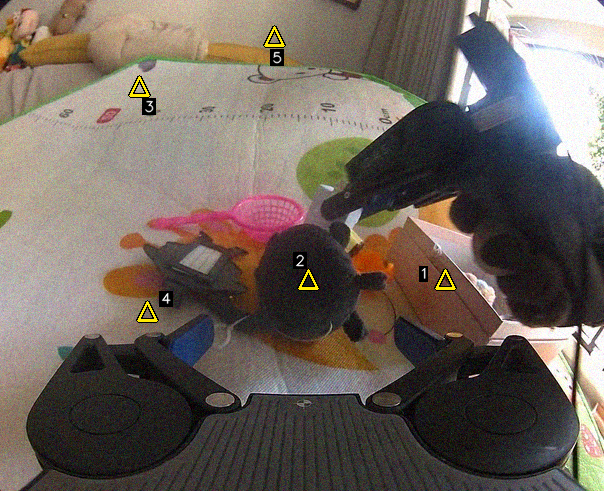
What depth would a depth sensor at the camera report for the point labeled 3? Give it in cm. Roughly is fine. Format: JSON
{"estimate_cm": 46}
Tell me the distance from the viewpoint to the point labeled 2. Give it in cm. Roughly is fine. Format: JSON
{"estimate_cm": 17}
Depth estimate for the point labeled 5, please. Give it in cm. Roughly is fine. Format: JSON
{"estimate_cm": 91}
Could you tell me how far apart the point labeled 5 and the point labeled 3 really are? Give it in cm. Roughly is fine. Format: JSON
{"estimate_cm": 72}
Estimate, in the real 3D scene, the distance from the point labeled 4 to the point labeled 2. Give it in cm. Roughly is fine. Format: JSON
{"estimate_cm": 11}
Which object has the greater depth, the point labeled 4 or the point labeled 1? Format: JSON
{"estimate": "point labeled 1"}
